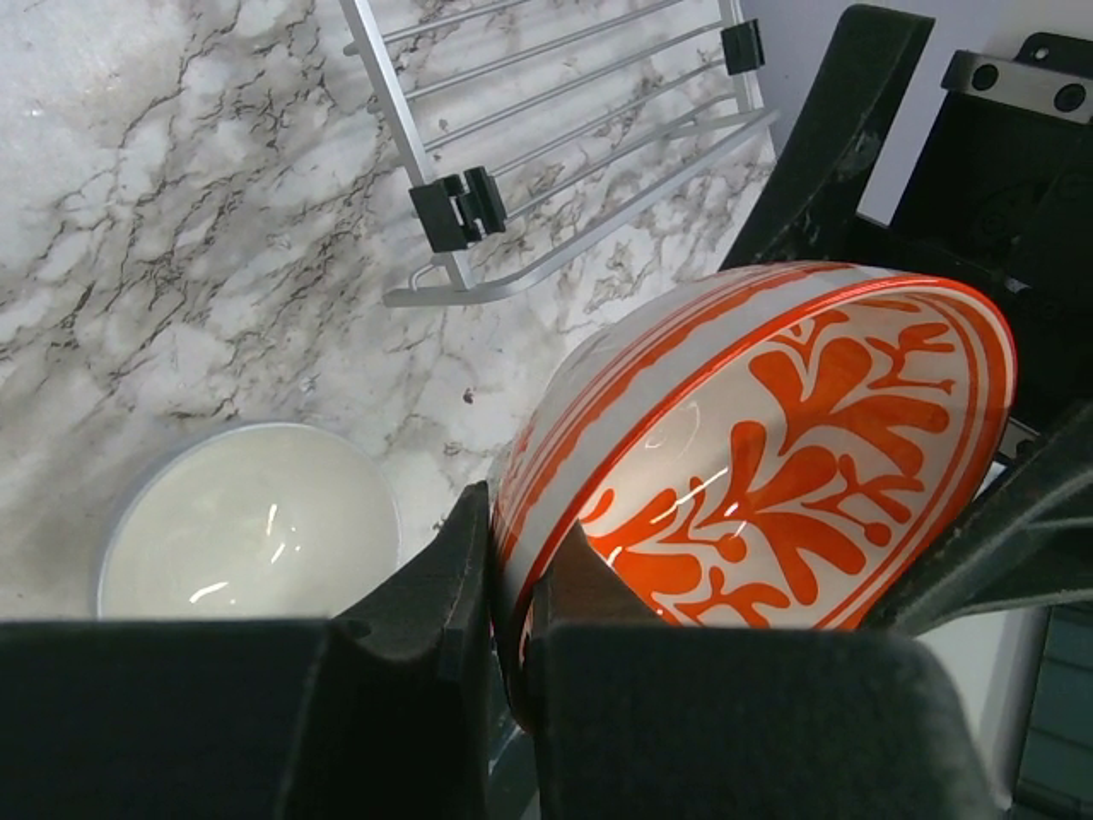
Between the patterned bowl at pixel (760, 443) and the black clip at pixel (456, 212), the more distant from the lens is the black clip.
